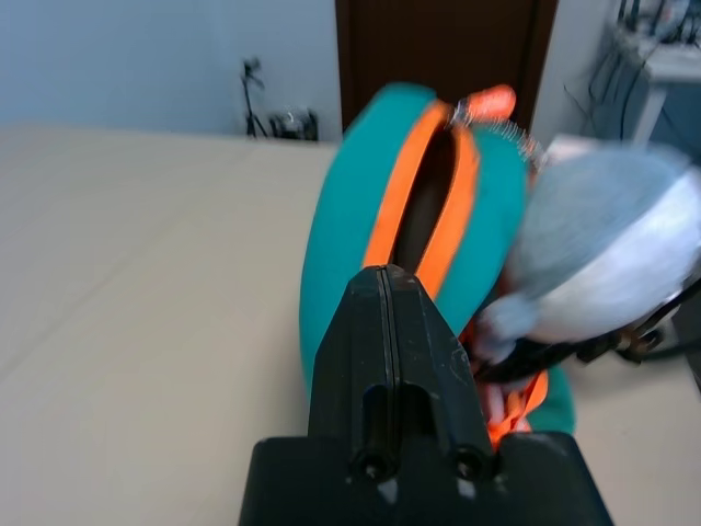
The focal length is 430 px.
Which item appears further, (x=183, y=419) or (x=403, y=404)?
(x=183, y=419)

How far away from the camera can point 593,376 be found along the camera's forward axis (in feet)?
1.221

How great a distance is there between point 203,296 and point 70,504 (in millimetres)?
211

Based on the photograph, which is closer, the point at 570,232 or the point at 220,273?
the point at 570,232

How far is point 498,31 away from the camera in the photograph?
5.935 feet

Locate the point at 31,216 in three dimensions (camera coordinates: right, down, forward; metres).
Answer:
(-0.431, -0.064, 0.572)

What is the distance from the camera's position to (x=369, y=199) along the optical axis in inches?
6.96

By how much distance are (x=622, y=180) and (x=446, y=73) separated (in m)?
2.010

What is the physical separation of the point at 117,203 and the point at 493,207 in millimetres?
580

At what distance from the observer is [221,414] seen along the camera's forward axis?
342mm

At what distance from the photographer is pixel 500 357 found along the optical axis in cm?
19.4

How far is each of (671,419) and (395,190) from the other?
0.323 meters

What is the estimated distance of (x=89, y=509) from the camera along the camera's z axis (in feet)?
0.933

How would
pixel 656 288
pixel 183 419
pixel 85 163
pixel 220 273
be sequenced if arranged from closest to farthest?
pixel 656 288
pixel 183 419
pixel 220 273
pixel 85 163

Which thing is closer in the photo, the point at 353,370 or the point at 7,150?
the point at 353,370

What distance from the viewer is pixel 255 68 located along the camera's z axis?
7.363 ft

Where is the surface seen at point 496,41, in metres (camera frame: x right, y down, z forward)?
(0.618, -0.955, 1.832)

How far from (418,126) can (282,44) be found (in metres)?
2.218

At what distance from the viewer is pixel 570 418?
25.9 centimetres

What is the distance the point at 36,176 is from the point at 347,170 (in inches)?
27.25

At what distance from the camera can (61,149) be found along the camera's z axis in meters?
0.746

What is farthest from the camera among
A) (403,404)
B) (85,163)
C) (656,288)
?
(85,163)

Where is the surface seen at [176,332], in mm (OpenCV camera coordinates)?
(-168, 65, 411)
